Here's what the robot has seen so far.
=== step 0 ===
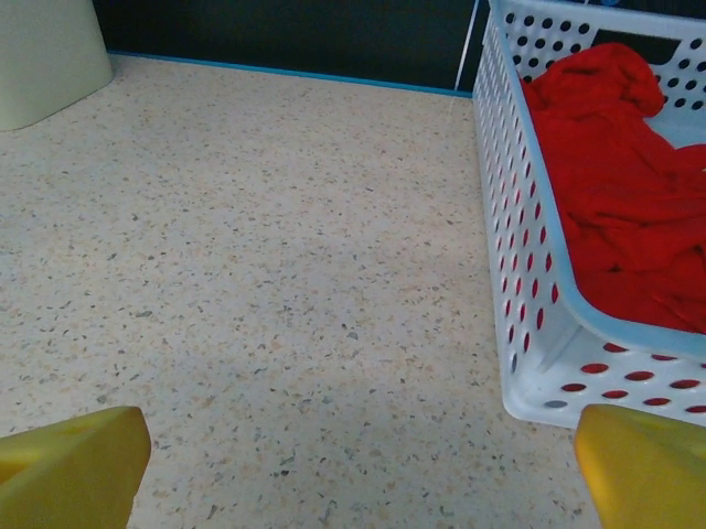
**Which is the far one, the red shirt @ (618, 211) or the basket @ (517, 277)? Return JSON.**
{"result": "red shirt"}

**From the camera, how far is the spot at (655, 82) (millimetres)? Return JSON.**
{"result_mm": 340}

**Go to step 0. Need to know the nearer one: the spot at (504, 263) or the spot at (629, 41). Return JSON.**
{"result": "spot at (504, 263)"}

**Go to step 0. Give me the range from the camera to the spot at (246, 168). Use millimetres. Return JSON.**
{"result_mm": 295}

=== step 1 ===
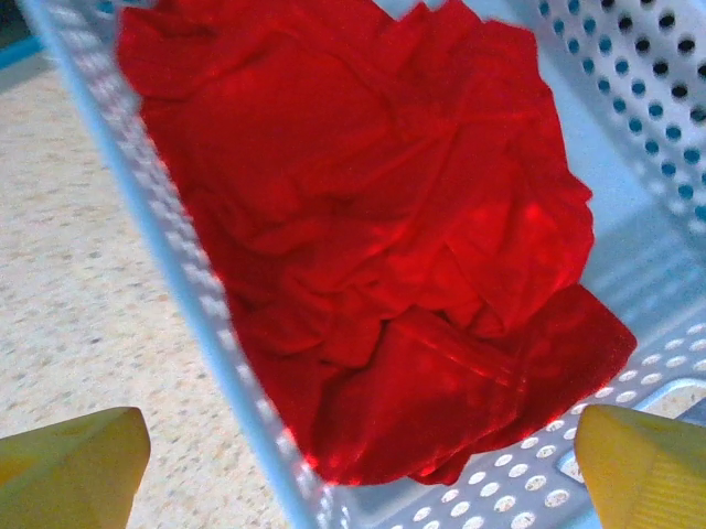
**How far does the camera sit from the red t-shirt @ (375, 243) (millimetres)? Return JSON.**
{"result_mm": 200}

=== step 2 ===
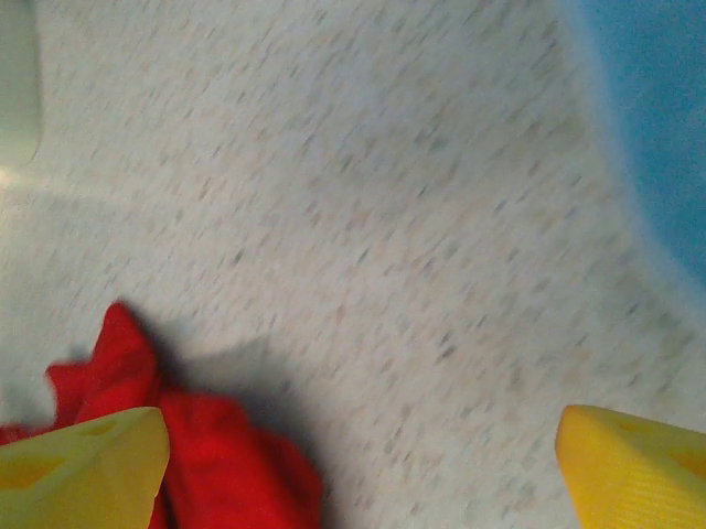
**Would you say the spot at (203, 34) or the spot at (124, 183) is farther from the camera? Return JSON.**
{"result": "spot at (124, 183)"}

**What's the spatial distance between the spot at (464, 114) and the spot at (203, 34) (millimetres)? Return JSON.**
{"result_mm": 140}

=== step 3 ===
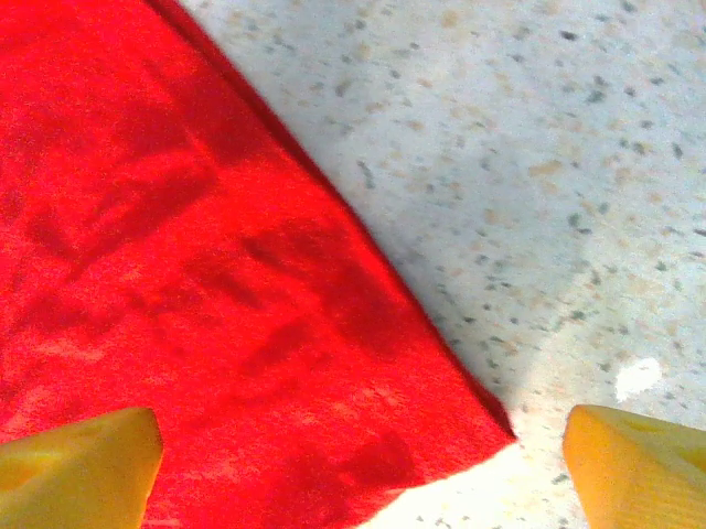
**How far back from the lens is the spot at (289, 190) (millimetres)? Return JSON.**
{"result_mm": 120}

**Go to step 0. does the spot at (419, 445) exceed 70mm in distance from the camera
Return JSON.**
{"result": true}

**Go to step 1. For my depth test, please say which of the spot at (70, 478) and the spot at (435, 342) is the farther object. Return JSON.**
{"result": "spot at (435, 342)"}

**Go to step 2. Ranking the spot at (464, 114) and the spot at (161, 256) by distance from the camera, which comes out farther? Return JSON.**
{"result": "spot at (161, 256)"}

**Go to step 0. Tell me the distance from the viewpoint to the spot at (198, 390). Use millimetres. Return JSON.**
{"result_mm": 183}

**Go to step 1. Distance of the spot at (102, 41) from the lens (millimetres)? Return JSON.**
{"result_mm": 231}

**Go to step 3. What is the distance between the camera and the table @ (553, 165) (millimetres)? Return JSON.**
{"result_mm": 106}

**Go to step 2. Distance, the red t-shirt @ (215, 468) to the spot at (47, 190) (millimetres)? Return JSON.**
{"result_mm": 242}

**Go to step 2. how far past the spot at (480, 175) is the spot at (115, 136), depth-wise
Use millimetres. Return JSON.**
{"result_mm": 109}

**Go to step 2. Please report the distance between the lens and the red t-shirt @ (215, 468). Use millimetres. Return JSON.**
{"result_mm": 158}

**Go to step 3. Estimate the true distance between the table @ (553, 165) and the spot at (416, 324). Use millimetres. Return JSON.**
{"result_mm": 53}

